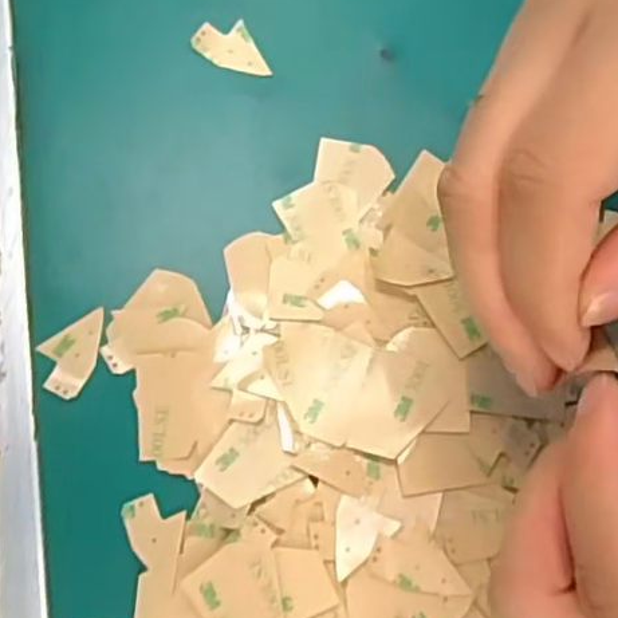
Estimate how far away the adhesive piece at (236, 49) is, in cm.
27.2
